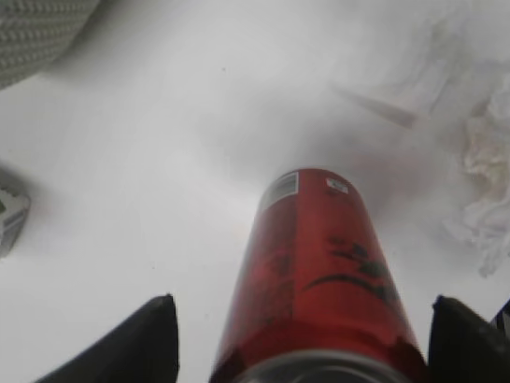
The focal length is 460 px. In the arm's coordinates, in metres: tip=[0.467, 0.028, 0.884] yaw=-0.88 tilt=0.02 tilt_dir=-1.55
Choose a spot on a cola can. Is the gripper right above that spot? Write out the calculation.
Cola can: pixel (316, 290)
Spot straight below the gripper: (303, 335)
Gap right in the image ≈ 0.002 m
Gap up in the image ≈ 0.015 m
Image right, in the arm's axes = (cos(yaw), sin(yaw)) = (cos(-0.88), sin(-0.88)) = (0.637, -0.771)
Image up, in the arm's axes = (-sin(yaw), cos(yaw)) = (0.771, 0.637)
Move = gap right × image right + gap up × image up = 0.002 × (0.637, -0.771) + 0.015 × (0.771, 0.637) = (0.013, 0.008) m
New position = tip + move = (0.467, 0.028) + (0.013, 0.008) = (0.480, 0.036) m
Distance to move = √(0.013² + 0.008²) = 0.015 m
Lined up (within 0.02 m)? 0.015 < 0.02, so yes
